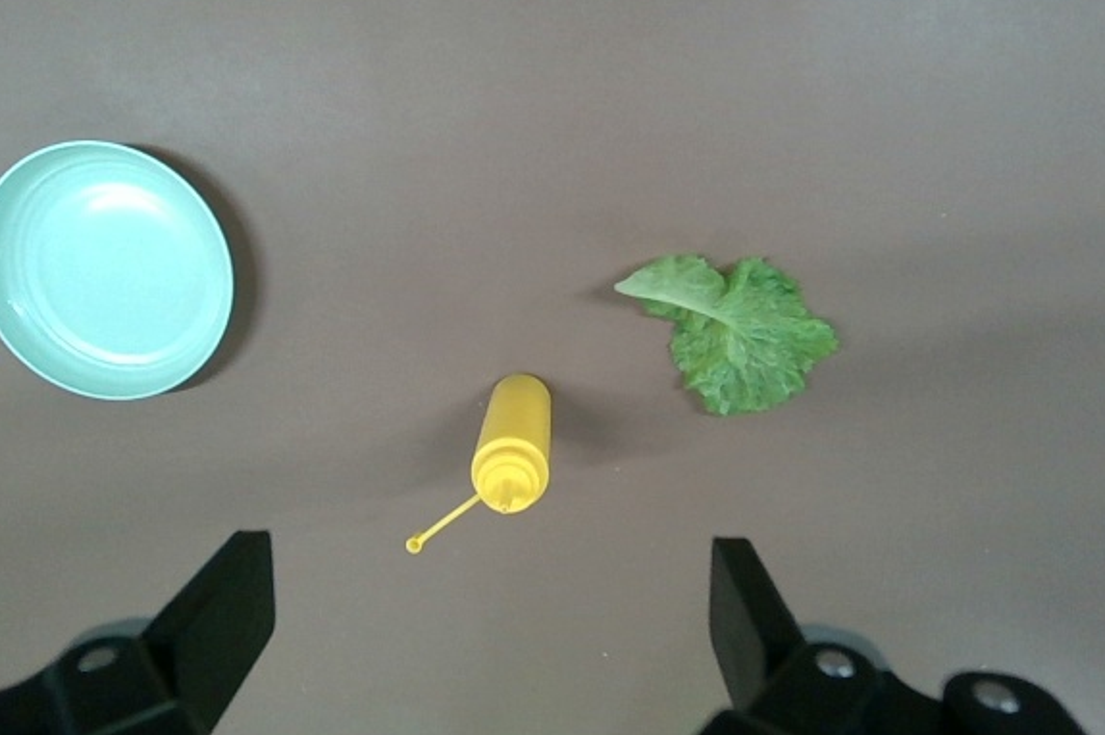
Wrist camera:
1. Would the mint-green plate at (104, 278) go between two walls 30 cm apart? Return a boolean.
true
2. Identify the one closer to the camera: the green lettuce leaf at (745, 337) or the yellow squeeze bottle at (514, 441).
the yellow squeeze bottle
